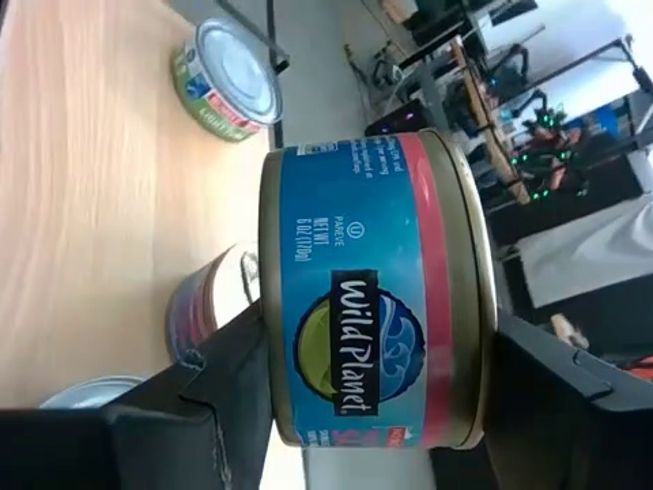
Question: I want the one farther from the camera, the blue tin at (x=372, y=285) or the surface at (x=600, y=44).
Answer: The surface at (x=600, y=44).

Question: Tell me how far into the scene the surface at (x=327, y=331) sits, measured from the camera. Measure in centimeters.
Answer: 8 cm.

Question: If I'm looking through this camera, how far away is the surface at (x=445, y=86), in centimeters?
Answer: 360 cm.

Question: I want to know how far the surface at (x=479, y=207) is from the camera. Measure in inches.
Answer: 3 in.

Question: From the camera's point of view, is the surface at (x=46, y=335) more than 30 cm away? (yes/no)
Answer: No.

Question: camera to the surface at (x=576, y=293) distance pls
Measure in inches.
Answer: 155 in.

